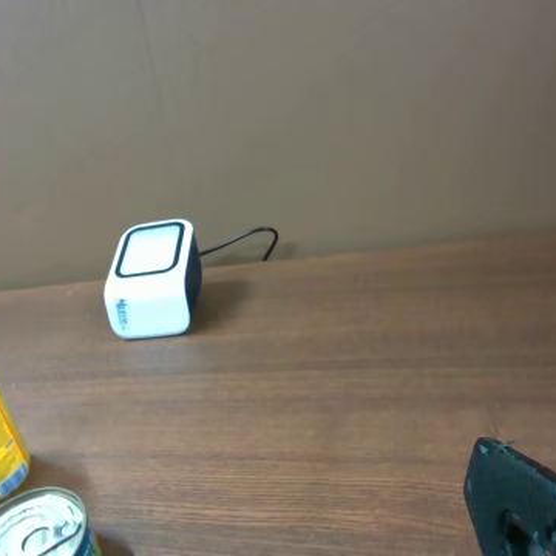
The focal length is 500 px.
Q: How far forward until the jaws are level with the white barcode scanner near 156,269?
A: 409 millimeters from the fingertips.
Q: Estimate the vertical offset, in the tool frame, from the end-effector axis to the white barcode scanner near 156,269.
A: Shift 141 millimeters down.
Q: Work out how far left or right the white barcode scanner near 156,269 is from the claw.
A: Just about 75 millimeters to the left.
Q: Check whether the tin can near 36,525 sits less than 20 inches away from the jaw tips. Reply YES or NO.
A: YES
